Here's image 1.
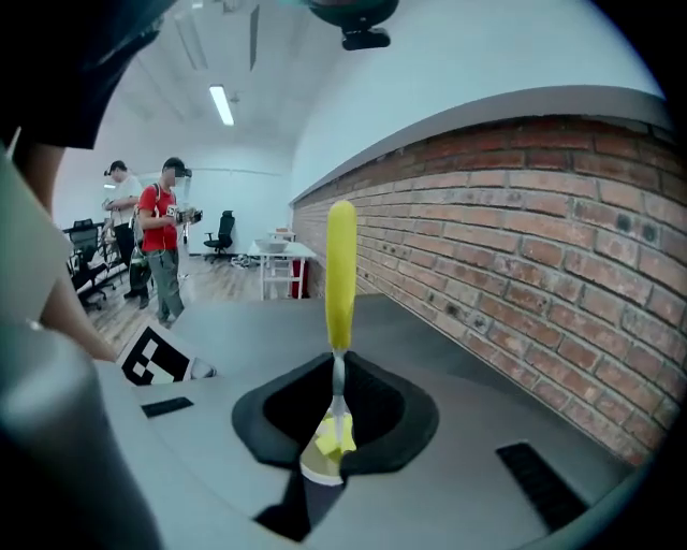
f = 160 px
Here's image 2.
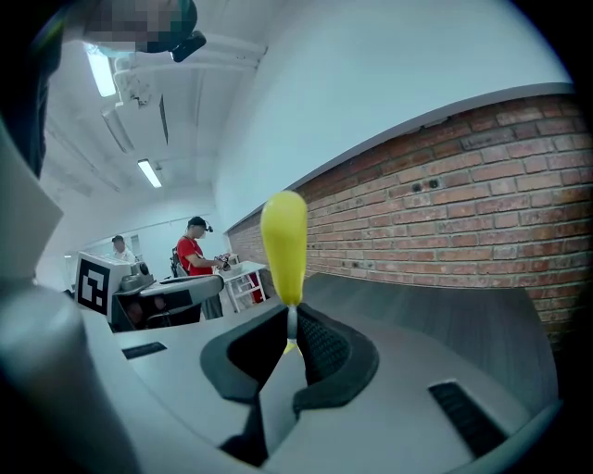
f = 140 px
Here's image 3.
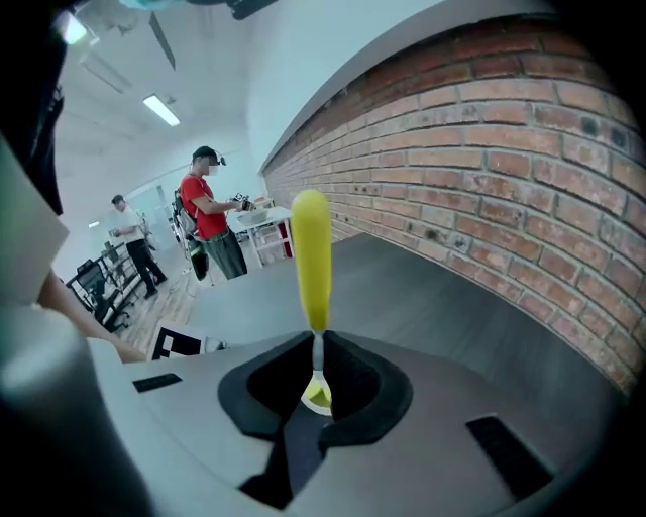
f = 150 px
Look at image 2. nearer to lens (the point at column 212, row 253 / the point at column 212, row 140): The point at column 212, row 140
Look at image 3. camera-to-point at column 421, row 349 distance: 0.23 m
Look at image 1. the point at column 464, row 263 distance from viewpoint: 0.42 m
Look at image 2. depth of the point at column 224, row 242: 3.75 m
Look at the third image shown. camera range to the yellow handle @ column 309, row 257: 0.08 m
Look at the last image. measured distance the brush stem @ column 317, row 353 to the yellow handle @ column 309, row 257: 0.07 m
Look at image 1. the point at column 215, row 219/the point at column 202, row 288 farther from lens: The point at column 215, row 219
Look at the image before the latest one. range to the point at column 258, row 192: 1.30 m
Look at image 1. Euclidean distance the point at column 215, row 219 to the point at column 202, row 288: 1.98 m
